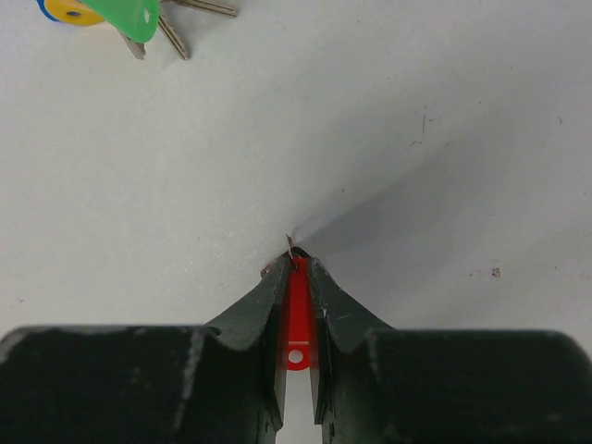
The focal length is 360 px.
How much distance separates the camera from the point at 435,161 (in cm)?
15.3

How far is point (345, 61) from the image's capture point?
0.152m

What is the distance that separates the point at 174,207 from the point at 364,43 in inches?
4.27

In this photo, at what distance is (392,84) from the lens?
0.497 ft

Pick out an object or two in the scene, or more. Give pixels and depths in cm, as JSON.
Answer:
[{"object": "red-headed key", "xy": [296, 319], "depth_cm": 14.3}]

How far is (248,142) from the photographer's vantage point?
157mm

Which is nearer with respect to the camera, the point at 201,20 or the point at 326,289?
the point at 326,289

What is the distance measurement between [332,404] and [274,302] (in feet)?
0.127

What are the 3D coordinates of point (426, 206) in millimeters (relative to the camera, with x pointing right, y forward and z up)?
(54, 155, 8)

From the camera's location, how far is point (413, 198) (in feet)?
0.507

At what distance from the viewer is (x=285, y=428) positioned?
0.167 m

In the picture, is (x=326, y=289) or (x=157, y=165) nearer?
(x=326, y=289)

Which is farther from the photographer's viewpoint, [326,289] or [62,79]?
[62,79]

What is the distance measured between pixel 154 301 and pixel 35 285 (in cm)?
5.9

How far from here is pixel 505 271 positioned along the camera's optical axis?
0.507 ft

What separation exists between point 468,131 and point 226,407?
14.4cm

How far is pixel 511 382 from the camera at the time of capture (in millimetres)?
31

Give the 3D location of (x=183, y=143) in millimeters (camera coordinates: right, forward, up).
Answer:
(-51, 159, 35)
